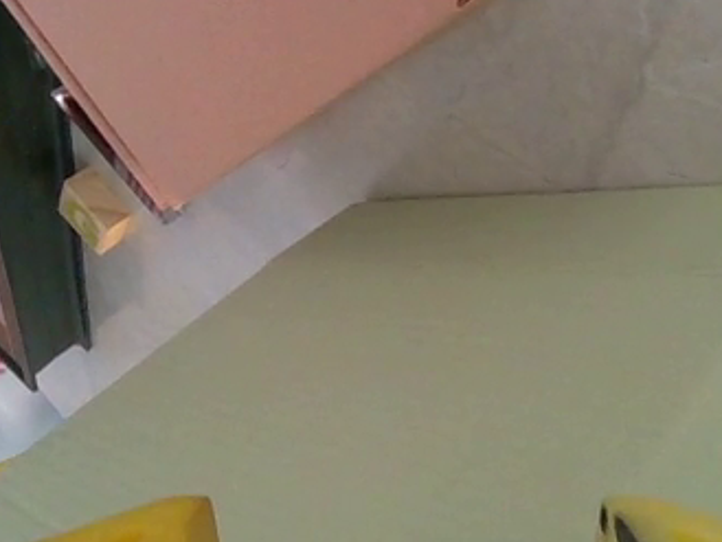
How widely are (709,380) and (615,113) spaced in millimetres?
76

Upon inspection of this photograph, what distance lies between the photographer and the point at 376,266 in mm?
211

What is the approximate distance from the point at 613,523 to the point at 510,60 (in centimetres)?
12.9

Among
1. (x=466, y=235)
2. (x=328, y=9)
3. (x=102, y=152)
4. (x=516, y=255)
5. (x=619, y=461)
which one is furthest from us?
(x=102, y=152)

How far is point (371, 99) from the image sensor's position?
9.18 inches

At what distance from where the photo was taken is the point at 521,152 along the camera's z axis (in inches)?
8.22

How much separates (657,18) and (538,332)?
0.07 m

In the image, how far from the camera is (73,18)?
22.7 cm

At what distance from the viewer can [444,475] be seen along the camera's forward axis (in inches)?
5.22

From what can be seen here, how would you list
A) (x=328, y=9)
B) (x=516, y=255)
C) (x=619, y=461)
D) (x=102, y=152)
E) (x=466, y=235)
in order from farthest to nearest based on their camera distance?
(x=102, y=152) > (x=466, y=235) > (x=516, y=255) > (x=328, y=9) > (x=619, y=461)

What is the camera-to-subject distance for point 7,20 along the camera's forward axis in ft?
1.00

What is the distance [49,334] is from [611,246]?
1.317ft

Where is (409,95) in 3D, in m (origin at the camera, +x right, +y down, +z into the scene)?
(0.013, -0.046, 0.223)

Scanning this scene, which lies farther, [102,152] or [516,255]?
[102,152]

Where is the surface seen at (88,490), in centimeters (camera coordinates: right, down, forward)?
(-5.4, 4.3, 17.6)

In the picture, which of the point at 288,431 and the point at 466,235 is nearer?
the point at 288,431

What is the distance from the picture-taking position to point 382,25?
154 mm

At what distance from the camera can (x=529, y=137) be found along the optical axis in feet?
0.67

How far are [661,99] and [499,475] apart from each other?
0.295ft

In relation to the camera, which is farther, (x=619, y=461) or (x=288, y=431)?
(x=288, y=431)

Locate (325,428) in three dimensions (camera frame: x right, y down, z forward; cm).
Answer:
(-0.6, 2.8, 15.7)

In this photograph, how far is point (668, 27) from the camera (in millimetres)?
163

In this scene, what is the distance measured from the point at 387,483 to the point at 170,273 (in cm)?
27.9
